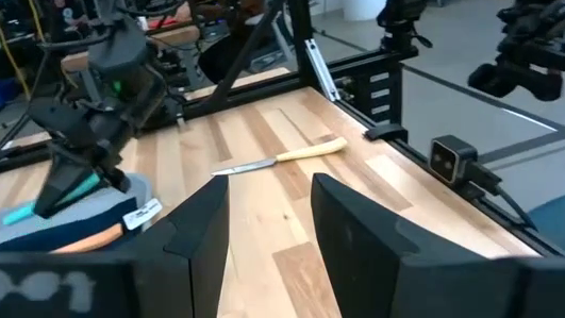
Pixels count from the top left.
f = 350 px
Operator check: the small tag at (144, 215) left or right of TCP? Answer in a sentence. To center on the small tag at (144, 215), the arm must translate left.
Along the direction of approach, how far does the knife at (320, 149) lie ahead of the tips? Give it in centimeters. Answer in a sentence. Looking down the gripper's axis, the fingertips are behind the knife at (320, 149) by 40.3cm.
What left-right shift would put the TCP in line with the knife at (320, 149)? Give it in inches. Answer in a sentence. With respect to the gripper tips, the lateral displacement of the knife at (320, 149) is 4.4in to the right.
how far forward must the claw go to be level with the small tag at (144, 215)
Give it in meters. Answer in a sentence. Measured along the approach axis, the fingertips are short of the small tag at (144, 215) by 0.289m.
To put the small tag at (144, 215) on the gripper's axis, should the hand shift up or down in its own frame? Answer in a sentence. In the end effector's frame, pointing straight at the small tag at (144, 215) requires the gripper to move down.
